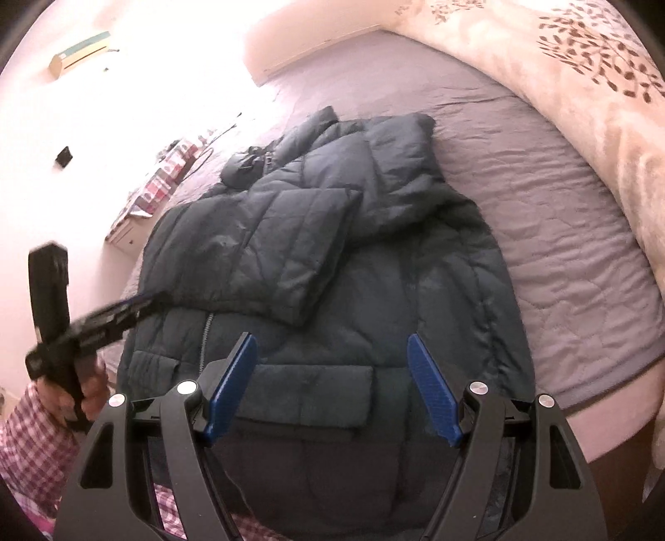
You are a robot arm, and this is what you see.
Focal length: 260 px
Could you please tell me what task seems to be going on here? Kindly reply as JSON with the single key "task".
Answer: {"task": "folding a jacket on a bed"}
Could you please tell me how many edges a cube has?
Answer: 12 edges
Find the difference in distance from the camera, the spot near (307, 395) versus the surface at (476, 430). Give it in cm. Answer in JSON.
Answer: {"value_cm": 9.8}
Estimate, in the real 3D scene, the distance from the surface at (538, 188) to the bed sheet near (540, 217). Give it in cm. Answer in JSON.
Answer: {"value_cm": 4.8}
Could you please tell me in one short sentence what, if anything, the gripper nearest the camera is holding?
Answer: The gripper nearest the camera is open and is not holding anything.
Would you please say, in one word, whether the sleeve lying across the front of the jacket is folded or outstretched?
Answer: Folded
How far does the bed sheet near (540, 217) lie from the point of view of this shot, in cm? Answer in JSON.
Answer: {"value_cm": 16.8}
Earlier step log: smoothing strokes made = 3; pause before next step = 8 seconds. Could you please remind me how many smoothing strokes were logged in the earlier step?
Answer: 3 strokes
